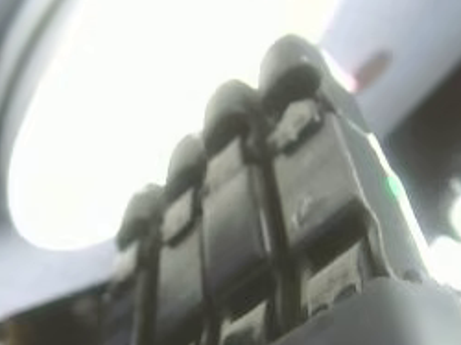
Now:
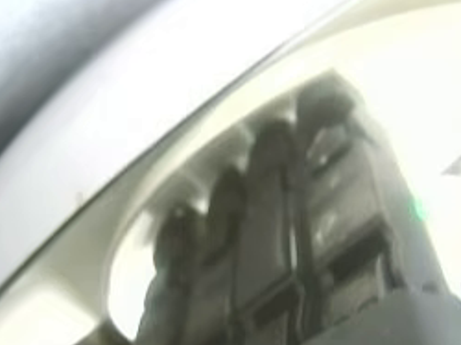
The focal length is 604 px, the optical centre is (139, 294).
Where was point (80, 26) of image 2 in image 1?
out of view
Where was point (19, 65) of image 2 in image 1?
out of view
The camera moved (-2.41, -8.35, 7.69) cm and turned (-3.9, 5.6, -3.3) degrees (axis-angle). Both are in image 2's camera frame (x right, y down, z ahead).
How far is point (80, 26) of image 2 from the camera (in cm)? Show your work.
In image 1: out of view, so can't triangulate
Estimated depth ~ 10.4 cm
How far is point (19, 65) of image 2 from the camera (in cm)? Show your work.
In image 1: out of view, so can't triangulate
Estimated depth ~ 10.1 cm
